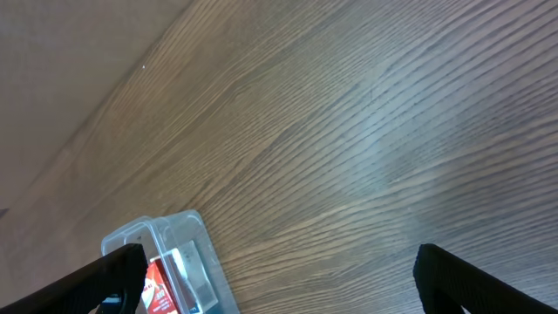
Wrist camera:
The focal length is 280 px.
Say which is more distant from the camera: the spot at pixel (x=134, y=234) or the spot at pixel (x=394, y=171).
The spot at pixel (x=134, y=234).
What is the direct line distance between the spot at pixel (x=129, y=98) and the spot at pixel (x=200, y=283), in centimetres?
35.7 cm.
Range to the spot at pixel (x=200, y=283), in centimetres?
43.1 cm.
